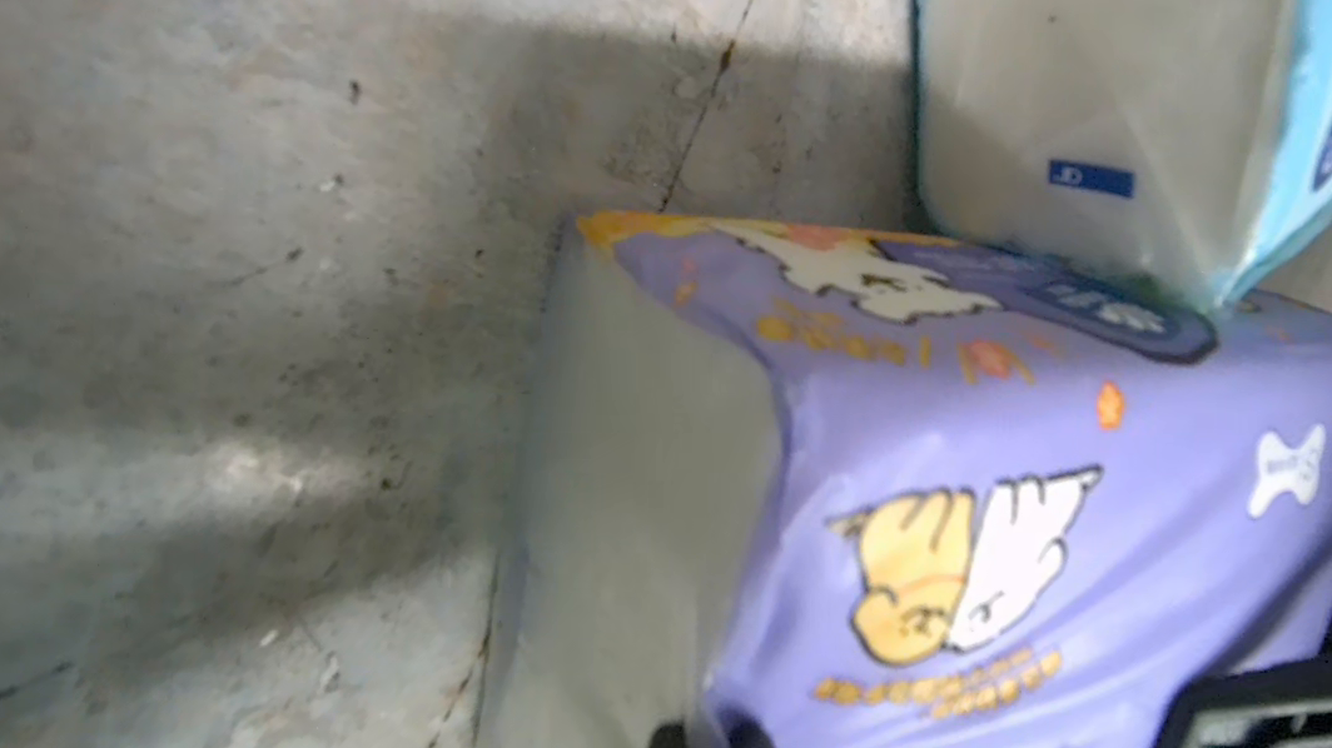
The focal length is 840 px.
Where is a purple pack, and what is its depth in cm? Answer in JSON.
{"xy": [918, 494], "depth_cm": 8.4}
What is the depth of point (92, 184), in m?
0.077
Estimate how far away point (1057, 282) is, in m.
0.125
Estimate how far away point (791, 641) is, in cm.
8.1
